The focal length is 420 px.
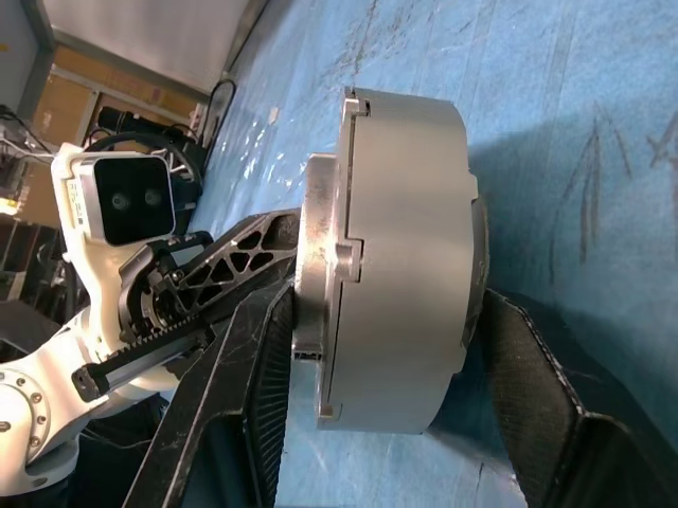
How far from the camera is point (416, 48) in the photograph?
206mm

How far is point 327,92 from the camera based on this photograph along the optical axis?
0.31 metres

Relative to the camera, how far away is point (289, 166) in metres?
0.34

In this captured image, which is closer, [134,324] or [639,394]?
[639,394]

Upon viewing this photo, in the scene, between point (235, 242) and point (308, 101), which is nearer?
point (235, 242)

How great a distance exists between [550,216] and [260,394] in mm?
89

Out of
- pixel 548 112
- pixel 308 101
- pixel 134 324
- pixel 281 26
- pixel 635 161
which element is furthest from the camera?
pixel 281 26

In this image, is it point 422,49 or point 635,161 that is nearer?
point 635,161

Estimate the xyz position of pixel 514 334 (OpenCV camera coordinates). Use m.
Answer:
(0.036, 0.016, 0.083)

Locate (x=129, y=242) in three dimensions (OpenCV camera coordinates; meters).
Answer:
(-0.095, -0.006, 0.196)

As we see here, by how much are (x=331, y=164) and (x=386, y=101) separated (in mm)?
21

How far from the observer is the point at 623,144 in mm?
100

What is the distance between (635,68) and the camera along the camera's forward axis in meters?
0.10

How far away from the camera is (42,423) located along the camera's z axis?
21.8cm

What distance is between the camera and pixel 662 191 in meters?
0.09

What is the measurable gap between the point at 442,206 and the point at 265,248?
0.273 ft

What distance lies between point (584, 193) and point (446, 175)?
0.04m

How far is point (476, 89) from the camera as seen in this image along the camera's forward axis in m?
0.15

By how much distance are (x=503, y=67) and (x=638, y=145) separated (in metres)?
0.06

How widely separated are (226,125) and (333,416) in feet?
2.34

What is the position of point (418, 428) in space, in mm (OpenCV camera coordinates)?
(22, 44, 107)

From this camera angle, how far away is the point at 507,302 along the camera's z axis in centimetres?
8.7

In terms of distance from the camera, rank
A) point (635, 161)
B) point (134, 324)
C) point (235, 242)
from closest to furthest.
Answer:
point (635, 161) < point (235, 242) < point (134, 324)
